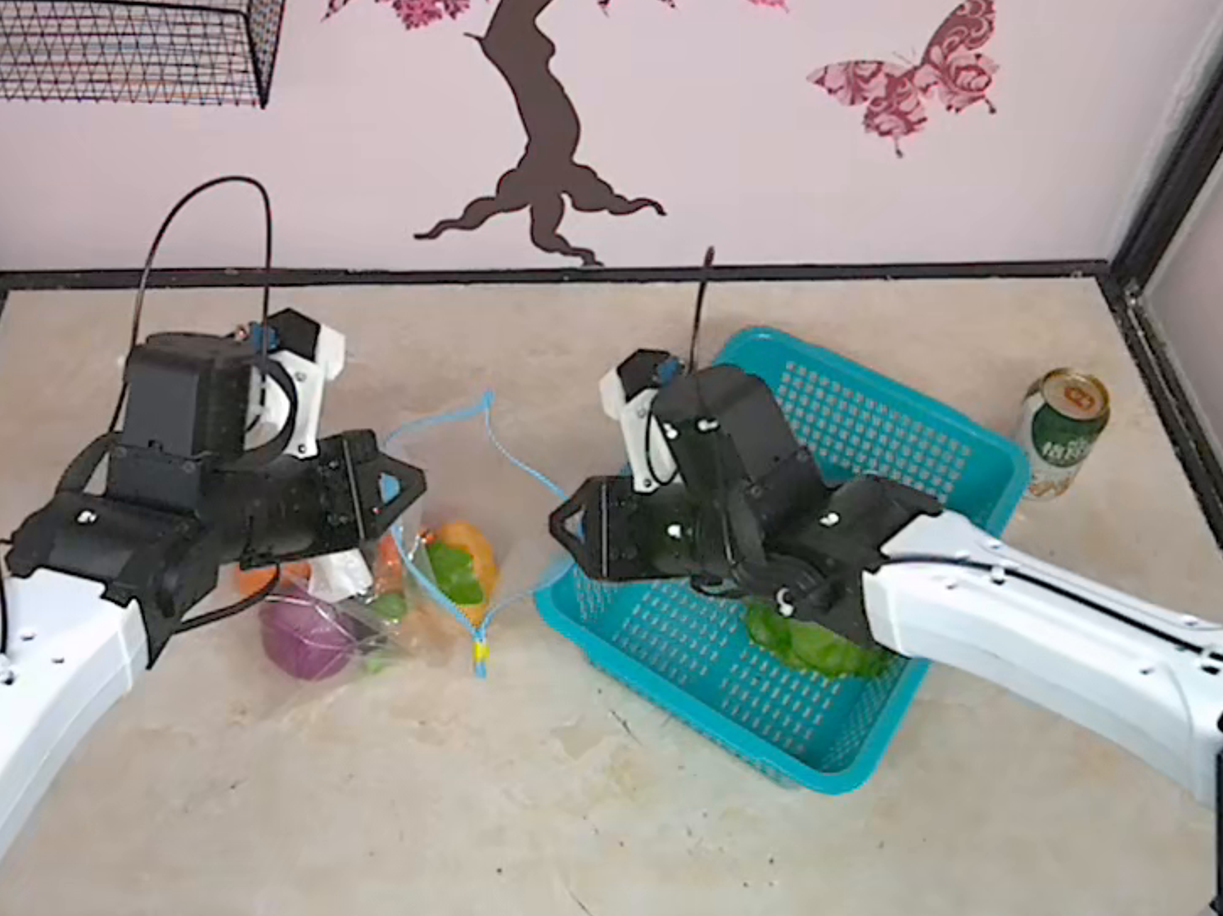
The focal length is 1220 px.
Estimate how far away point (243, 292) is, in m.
1.265
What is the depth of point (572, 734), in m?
0.931
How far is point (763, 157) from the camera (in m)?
1.203
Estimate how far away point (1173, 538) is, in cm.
104.3
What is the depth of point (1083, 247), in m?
1.265
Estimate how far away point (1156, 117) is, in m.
1.157
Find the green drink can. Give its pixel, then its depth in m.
(1063, 414), 0.985 m
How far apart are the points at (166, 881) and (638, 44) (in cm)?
78.1
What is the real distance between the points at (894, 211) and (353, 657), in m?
0.693
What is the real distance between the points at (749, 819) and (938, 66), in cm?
68.6
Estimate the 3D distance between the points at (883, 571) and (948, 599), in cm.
3.4
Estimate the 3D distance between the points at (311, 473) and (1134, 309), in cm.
95.1
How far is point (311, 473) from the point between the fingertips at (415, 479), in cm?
11.2
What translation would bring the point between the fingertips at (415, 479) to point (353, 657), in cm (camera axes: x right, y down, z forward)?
-5.8, 14.7, 14.0
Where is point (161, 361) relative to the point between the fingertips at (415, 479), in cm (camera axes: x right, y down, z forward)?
-11.3, -7.3, -19.4
